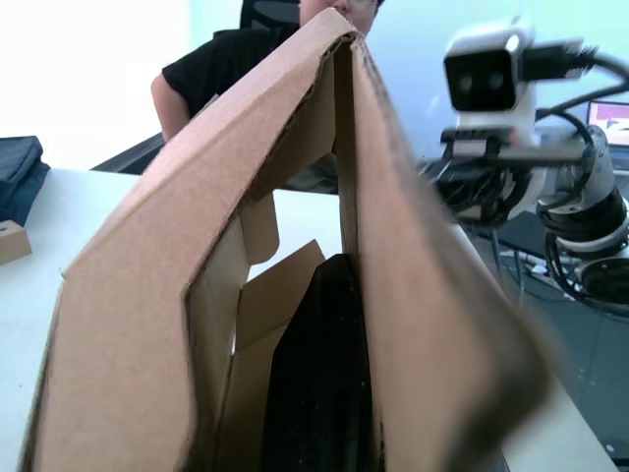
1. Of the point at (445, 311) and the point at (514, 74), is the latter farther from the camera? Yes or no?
yes
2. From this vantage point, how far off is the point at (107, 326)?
5.7 cm
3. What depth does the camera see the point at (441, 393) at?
4.7 cm
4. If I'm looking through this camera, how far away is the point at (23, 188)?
55.6 cm
